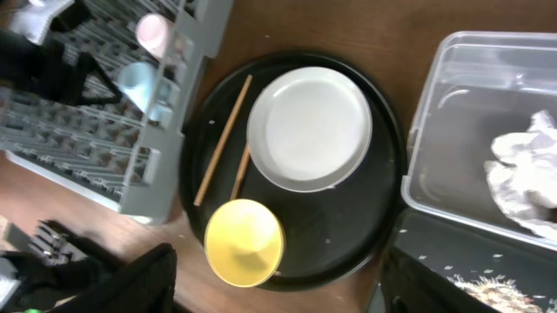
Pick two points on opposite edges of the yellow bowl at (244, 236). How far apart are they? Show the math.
True size ≈ 12.0 cm
Opposite edges: (224, 281), (262, 205)
Size in the image = √((262 − 224)² + (281 − 205)²) = 85 px
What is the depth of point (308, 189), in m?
0.406
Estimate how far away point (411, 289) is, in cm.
7.4
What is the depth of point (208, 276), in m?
0.467
